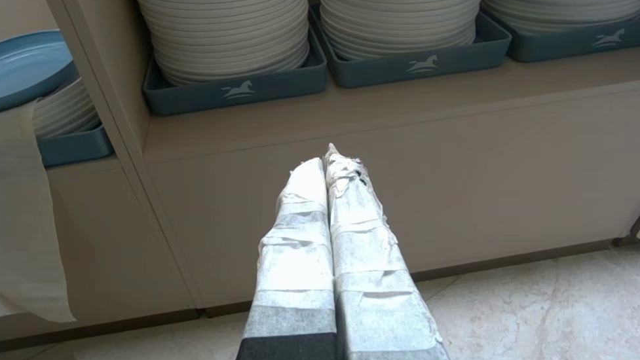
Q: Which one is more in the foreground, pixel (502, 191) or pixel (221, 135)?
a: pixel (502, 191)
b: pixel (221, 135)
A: b: pixel (221, 135)
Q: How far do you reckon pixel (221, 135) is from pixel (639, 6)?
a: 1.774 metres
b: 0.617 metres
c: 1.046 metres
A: b: 0.617 metres
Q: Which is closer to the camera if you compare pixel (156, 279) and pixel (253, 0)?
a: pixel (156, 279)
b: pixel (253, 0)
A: b: pixel (253, 0)
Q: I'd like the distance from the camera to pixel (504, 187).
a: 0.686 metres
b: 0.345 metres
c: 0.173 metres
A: a: 0.686 metres
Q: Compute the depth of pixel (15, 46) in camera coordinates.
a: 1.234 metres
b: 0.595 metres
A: b: 0.595 metres
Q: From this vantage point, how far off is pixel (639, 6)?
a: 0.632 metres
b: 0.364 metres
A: a: 0.632 metres
